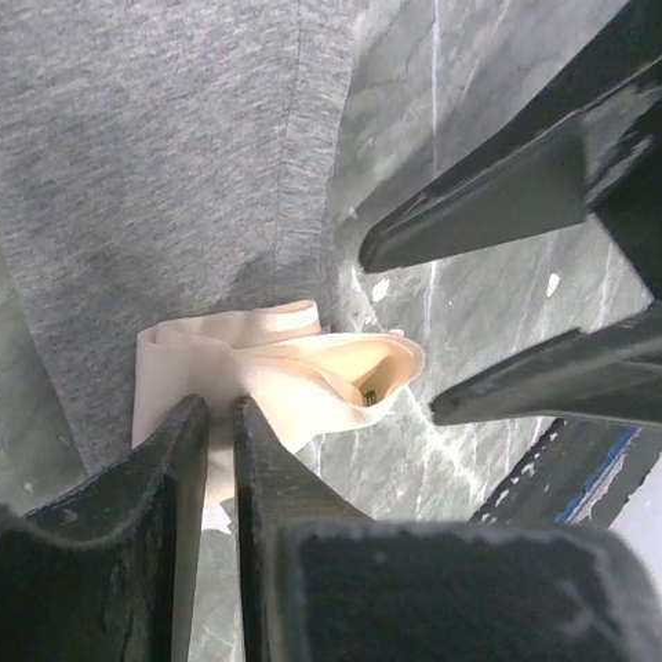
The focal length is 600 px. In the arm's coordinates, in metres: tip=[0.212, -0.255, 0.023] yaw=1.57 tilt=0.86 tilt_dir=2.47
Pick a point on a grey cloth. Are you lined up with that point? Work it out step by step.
Grey cloth: pixel (152, 106)
Spot straight below the gripper: (191, 389)
Error right in the image ≈ -0.017 m
Error up in the image ≈ 0.069 m
Image right, in the arm's axes = (cos(yaw), sin(yaw)) = (cos(1.57), sin(1.57)) = (0.001, 1.000)
Image up, in the arm's axes = (-sin(yaw), cos(yaw)) = (-1.000, 0.001)
Move = error right · image right + error up · image up = -0.017 · (0.001, 1.000) + 0.069 · (-1.000, 0.001) = (-0.069, -0.017) m
Goal = tip + move = (0.212, -0.255) + (-0.069, -0.017) = (0.143, -0.272) m
Distance to move = √((-0.069)² + (-0.017)²) = 0.071 m
Lined up (within 0.02 m)? 0.071 ≥ 0.02, so no
